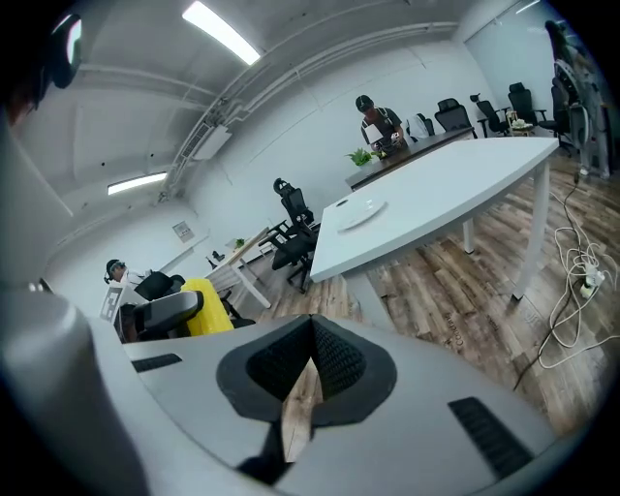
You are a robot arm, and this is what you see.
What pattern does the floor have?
The floor has a wood-plank pattern with streaky grain in mixed brown tones.
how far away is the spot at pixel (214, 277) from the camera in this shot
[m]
1.66 meters
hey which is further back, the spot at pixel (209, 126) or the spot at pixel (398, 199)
the spot at pixel (209, 126)
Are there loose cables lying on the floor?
Yes, on the right.
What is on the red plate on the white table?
The plate is white, not red, and looks empty.
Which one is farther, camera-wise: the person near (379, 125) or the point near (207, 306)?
the person
